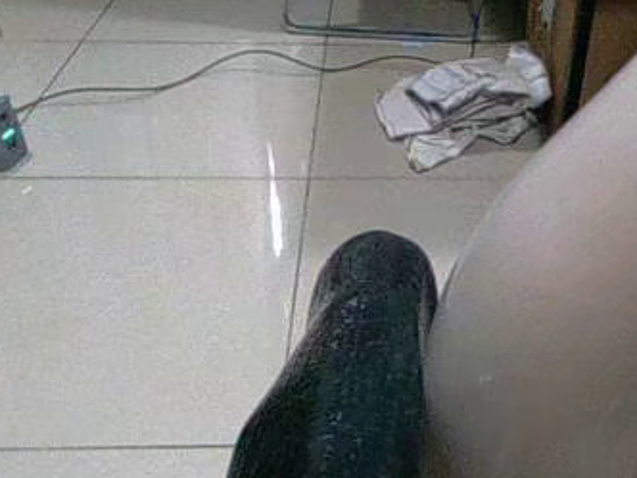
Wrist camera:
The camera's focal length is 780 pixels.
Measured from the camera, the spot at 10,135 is 4.3 feet away.
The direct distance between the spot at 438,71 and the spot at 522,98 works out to 0.6 feet.
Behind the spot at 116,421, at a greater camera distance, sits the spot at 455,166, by 1.1 feet.
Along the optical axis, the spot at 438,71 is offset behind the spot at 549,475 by 4.2 feet.
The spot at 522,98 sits 4.1 feet from the camera.
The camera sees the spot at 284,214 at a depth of 3.8 feet.
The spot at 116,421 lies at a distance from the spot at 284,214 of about 1.3 feet.
